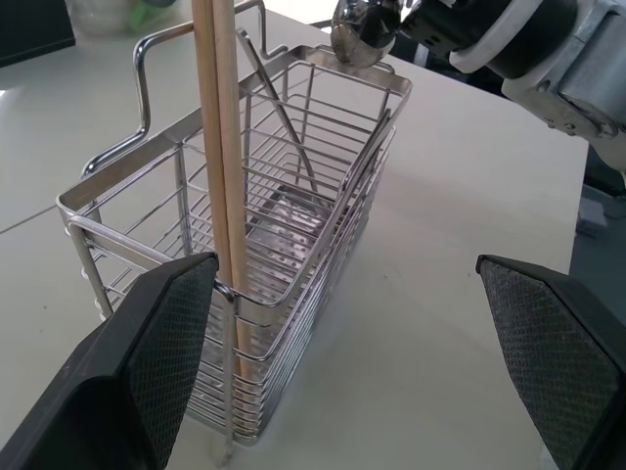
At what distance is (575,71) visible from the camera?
0.185 metres

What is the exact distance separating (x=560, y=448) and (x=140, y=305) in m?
0.079

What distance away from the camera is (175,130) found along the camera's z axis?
0.526 ft

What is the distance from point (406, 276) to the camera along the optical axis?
12.18 inches

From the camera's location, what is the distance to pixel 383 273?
0.309 metres

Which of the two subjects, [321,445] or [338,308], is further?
[338,308]

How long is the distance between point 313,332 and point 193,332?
18.7 centimetres

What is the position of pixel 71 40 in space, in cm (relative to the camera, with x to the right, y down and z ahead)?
(-31.3, -25.9, 50.7)

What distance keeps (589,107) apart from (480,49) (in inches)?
2.34

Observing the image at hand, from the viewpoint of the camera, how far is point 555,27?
18.0 centimetres

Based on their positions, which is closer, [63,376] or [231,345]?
[63,376]

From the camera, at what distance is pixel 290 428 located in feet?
0.719

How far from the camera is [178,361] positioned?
75mm

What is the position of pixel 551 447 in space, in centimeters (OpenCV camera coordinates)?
(4.5, 3.9, 7.2)

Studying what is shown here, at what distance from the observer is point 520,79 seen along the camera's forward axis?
0.203 metres

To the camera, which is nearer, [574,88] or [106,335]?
[106,335]

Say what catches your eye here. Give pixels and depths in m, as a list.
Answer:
- bowl (357, 32): 0.199 m

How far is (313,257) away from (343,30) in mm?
142
